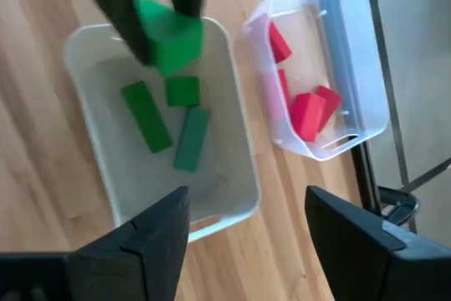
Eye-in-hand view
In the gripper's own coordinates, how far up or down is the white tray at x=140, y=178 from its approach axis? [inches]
You'd move 3.2 in down.
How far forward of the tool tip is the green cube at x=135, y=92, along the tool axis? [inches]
Approximately 7.7 in.
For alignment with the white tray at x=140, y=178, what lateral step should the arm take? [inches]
Something like 4.2 in left.
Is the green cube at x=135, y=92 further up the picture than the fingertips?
Yes.
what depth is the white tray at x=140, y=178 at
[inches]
12.1 in from the camera.
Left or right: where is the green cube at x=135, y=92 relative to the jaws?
From what I can see, left.
